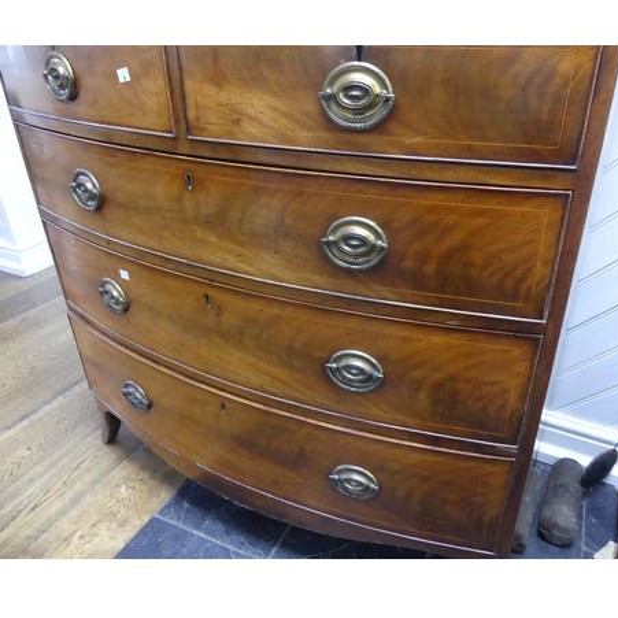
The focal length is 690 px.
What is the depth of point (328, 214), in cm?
98.5
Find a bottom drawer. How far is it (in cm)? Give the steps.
Position in the image: (306, 455)
Edges: (88, 377), (499, 525)
Apparent span = sqrt((499 - 88)^2 + (525 - 377)^2) = 437 px
Physical span: about 76.8 cm
Depth = focal length * physical span / apparent span = 690 * 76.8 / 437 = 121.3 cm
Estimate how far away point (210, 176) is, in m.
1.035
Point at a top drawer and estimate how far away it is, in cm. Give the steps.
Position in the image: (396, 100)
Edges: (187, 92), (585, 104)
Apparent span = sqrt((585 - 187)^2 + (104 - 92)^2) = 398 px
Physical span: about 51.5 cm
Depth = focal length * physical span / apparent span = 690 * 51.5 / 398 = 89.3 cm
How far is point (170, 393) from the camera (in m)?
1.315
